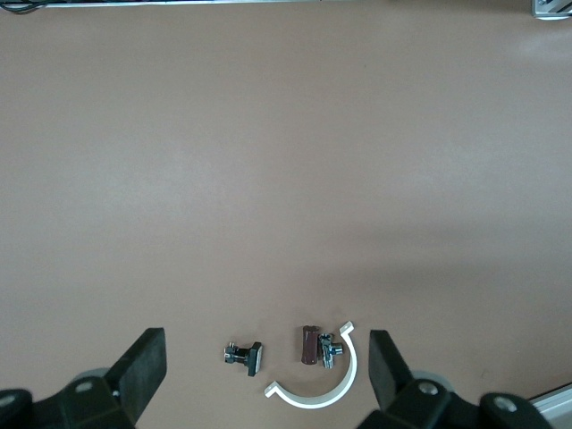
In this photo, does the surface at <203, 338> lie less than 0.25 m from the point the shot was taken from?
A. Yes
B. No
B
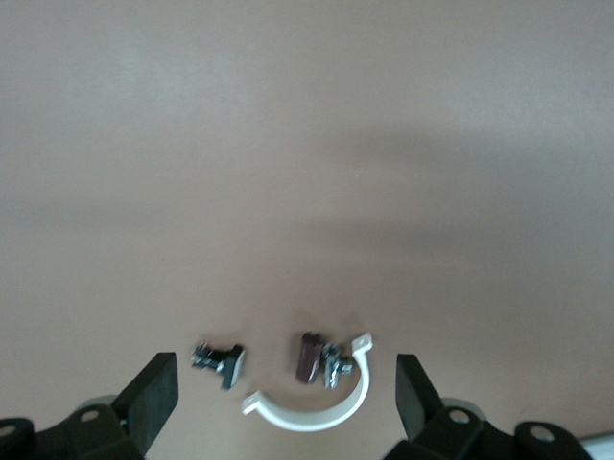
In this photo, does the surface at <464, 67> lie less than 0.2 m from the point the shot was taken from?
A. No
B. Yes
A
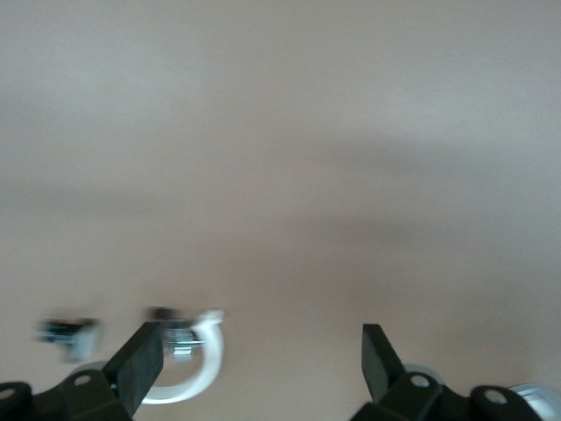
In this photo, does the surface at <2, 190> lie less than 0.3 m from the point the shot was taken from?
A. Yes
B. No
B
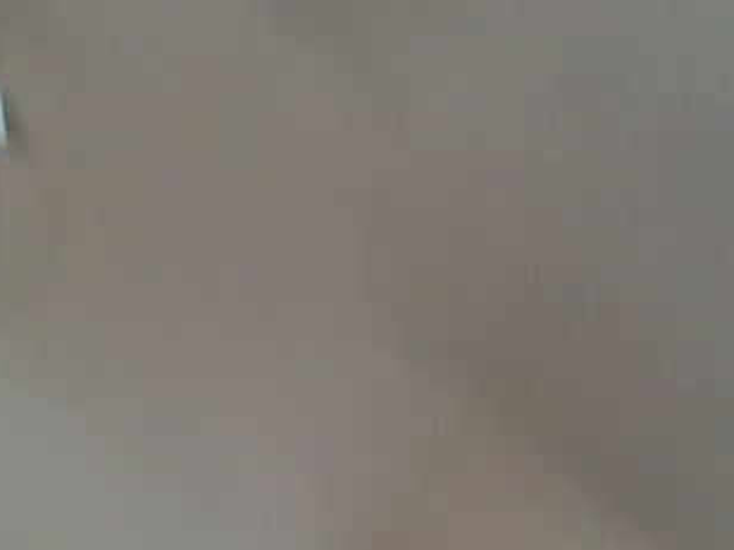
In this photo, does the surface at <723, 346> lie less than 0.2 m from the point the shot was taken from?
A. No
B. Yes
A
